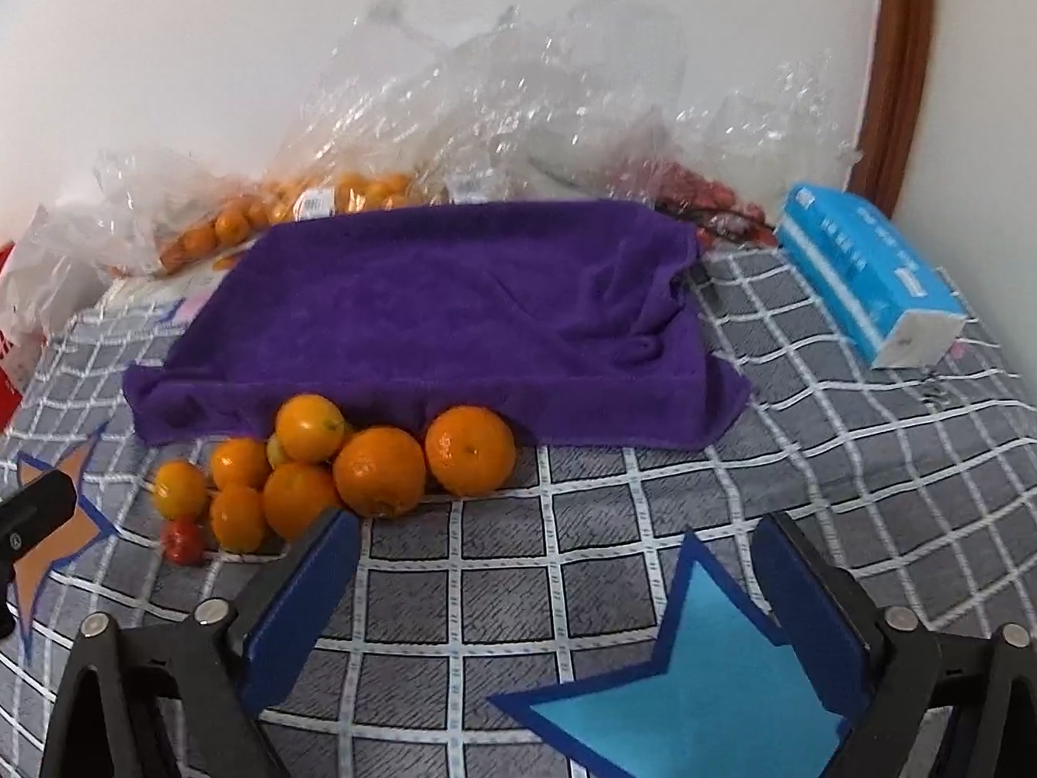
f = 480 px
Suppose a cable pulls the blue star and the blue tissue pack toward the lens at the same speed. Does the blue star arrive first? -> yes
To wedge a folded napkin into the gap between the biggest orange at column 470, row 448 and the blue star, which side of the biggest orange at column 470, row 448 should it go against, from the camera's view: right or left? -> right
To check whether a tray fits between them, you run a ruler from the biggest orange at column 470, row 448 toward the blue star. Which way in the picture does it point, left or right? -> right
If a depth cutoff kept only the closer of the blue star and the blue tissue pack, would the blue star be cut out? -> no
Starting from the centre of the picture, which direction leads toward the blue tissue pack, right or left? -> right
